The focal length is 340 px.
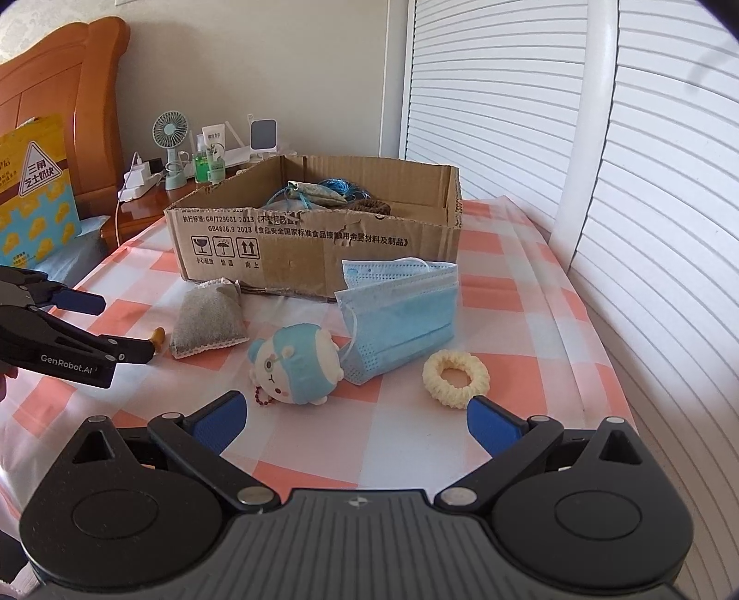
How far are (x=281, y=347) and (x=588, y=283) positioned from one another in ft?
1.236

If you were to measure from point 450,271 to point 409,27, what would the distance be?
97.4 cm

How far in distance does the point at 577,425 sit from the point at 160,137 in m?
0.970

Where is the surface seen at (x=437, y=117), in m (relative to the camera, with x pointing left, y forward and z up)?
(-0.203, 0.742, 0.501)

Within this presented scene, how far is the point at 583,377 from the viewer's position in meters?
0.211

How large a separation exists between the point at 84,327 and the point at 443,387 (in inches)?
12.56

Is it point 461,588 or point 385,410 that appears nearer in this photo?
point 461,588

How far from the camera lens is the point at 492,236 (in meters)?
0.398

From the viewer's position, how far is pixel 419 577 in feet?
0.122

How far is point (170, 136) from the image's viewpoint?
69.3 cm

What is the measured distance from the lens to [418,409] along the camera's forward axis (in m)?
0.199

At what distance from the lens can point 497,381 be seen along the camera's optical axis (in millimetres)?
214

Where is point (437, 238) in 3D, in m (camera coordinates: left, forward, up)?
(-0.056, 0.228, 0.053)

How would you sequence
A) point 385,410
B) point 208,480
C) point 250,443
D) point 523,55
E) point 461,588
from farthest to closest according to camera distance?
point 523,55
point 385,410
point 250,443
point 208,480
point 461,588

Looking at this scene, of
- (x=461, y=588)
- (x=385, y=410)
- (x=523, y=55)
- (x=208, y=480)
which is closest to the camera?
(x=461, y=588)

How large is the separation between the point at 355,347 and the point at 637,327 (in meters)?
0.319

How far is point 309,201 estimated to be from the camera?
37.8 cm

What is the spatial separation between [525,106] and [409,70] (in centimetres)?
56.2

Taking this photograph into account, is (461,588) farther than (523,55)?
No

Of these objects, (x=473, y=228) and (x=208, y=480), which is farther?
(x=473, y=228)

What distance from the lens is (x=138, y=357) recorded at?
20.5 centimetres

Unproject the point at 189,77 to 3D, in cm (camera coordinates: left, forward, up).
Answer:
(49.3, 74.1, 70.6)

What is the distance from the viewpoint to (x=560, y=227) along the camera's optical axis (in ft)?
1.264
